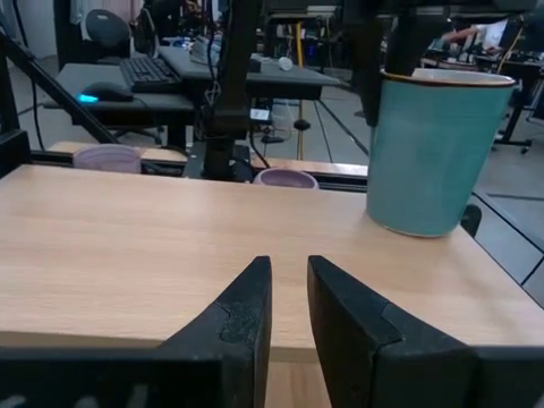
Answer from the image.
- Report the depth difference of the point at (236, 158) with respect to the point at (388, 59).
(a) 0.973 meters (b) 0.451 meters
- b
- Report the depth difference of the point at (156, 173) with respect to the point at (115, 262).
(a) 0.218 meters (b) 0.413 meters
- b
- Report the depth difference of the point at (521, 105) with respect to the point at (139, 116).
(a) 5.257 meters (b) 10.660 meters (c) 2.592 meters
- c
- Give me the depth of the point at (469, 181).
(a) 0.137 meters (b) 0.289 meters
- b
